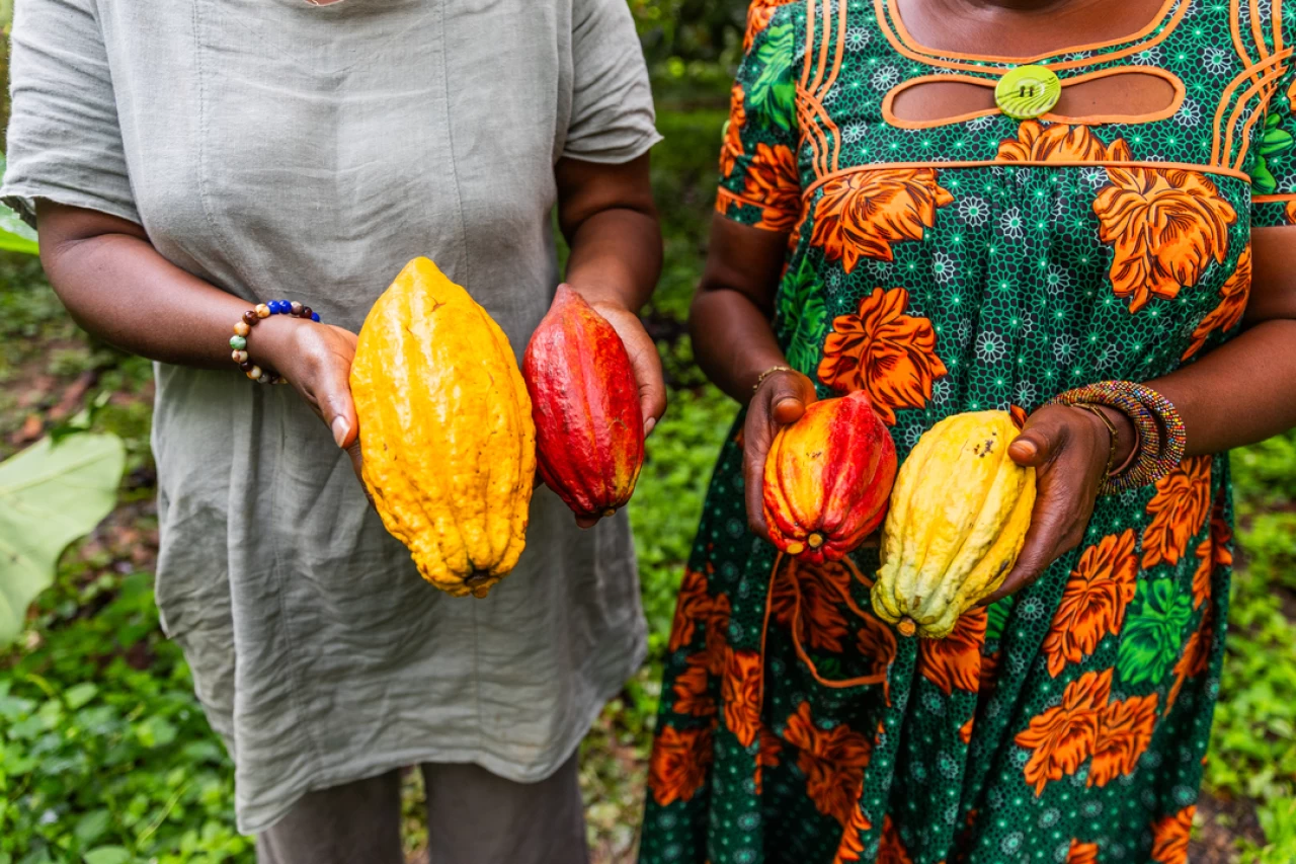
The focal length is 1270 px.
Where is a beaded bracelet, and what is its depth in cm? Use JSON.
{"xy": [1144, 429], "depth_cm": 86.1}
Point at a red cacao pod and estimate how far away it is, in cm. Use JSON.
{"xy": [584, 407], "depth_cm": 84.7}
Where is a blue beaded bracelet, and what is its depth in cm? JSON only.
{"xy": [253, 322], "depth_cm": 87.1}
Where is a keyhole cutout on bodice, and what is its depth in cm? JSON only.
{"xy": [1068, 107], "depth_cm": 88.9}
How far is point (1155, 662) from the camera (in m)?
0.995
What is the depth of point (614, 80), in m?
1.022
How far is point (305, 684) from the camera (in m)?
1.067
